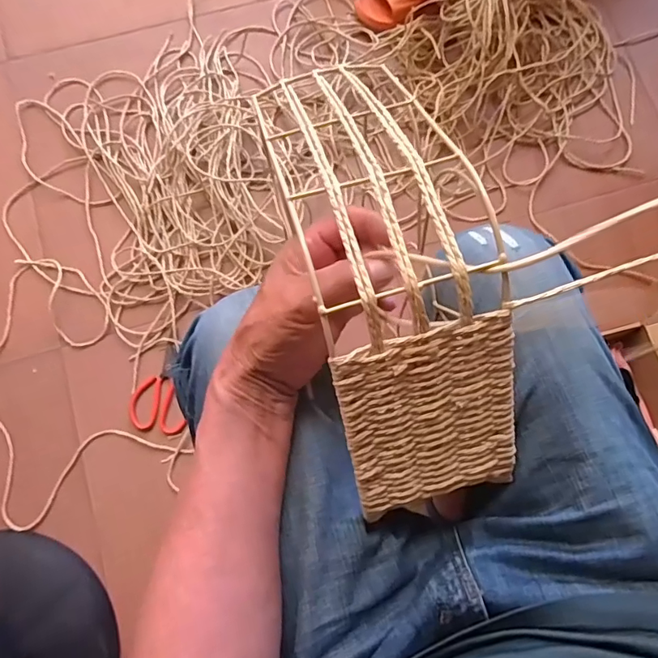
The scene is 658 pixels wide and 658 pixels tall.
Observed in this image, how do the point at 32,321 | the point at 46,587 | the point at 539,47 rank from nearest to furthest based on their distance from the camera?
the point at 46,587 < the point at 32,321 < the point at 539,47

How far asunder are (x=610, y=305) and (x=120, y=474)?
882 mm

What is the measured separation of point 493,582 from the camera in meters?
0.354

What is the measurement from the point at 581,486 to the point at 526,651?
116mm

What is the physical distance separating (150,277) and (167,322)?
0.088 m

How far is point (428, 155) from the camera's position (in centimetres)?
90.7

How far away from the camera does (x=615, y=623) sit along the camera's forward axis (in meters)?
0.341

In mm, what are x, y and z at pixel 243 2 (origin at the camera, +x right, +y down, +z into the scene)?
(-171, -652, 983)

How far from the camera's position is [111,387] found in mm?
822

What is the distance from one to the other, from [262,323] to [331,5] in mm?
923

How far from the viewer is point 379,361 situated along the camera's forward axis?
302 millimetres

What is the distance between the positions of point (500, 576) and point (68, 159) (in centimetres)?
95.1

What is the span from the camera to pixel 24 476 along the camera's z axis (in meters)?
0.791

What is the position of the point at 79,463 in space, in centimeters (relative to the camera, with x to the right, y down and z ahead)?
(-40.2, 21.7, 79.6)

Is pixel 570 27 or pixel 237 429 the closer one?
pixel 237 429

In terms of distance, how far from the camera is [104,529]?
778 millimetres

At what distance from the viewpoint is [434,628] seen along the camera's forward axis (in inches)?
13.78

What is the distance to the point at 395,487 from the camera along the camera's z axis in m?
0.358

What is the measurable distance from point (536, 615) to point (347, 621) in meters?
0.132

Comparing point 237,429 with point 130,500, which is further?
point 130,500

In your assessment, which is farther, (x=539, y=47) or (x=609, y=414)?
(x=539, y=47)

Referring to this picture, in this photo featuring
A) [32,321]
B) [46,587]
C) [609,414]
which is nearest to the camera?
[609,414]

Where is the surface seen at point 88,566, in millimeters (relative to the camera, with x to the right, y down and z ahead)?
(-375, 372, 770)
